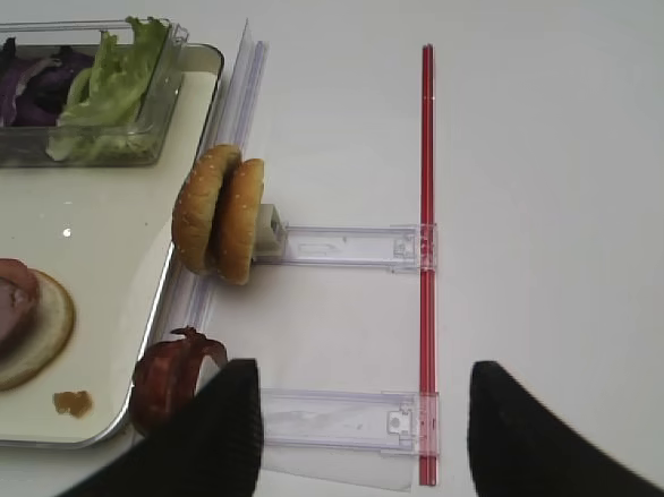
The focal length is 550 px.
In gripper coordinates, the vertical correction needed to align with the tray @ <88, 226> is 70 mm down.
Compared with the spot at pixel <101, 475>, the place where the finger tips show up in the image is higher.
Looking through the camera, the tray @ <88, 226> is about 438 mm away.
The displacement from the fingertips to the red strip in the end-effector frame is 39 mm to the right, 168 mm down and 165 mm forward.
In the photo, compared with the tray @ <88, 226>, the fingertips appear lower.
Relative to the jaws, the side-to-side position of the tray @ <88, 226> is 215 mm to the left.
